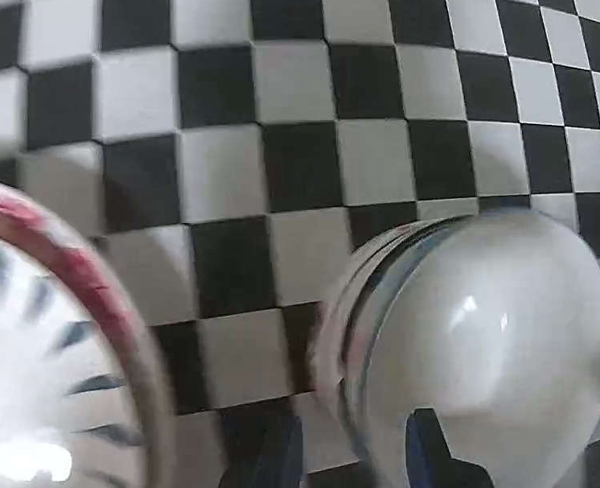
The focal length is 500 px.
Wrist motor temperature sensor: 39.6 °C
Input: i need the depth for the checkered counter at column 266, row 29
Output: 9.3 inches
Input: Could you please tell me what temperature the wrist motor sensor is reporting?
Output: The wrist motor sensor is reporting 39.6 °C.
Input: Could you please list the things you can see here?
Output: I can see a stack of bowls, part of a round dish with a red rim, two dark gripper tips and a checkered surface.
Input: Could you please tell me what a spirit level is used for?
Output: A spirit level is used to check whether a surface is perfectly horizontal or vertical.
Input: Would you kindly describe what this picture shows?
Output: A close view from above shows a stack of tilted bowls near two dark gripper fingertips, with a patterned, red-rimmed round dish partly visible at the left, all on a black and white checked surface.
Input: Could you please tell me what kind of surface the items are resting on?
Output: They are resting on a surface with a black and white checkered pattern.
